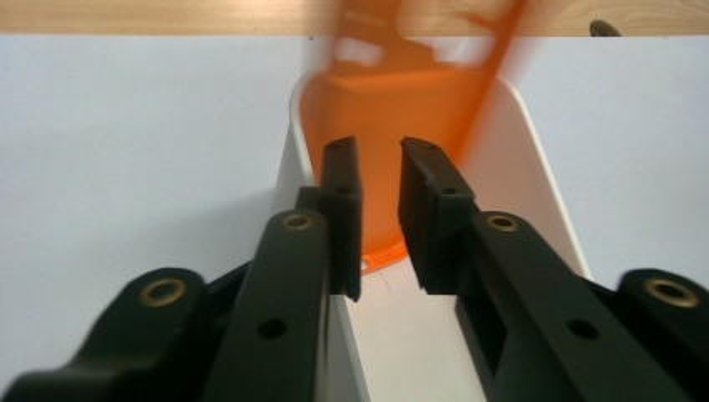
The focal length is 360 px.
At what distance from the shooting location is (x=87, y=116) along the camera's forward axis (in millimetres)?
183

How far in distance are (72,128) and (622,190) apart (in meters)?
0.373

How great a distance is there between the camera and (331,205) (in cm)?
8.3

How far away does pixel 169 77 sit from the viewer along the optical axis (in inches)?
7.99

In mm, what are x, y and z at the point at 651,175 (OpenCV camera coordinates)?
(252, -22, 306)

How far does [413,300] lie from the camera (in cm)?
20.3

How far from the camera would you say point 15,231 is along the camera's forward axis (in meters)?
0.158

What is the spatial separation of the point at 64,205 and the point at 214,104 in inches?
3.48

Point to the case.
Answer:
[402,143]

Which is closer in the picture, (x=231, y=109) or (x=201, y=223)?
(x=201, y=223)

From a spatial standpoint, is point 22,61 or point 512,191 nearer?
point 512,191

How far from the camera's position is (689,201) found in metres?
0.310

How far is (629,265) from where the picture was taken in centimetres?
26.5

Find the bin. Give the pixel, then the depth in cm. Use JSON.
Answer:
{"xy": [517, 168], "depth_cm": 15.2}

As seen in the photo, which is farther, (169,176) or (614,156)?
(614,156)

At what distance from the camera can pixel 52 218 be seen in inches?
6.44

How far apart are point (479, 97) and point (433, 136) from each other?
24mm

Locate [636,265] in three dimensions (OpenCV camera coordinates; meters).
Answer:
(0.209, 0.048, 0.268)

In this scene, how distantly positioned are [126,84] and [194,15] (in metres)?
0.082
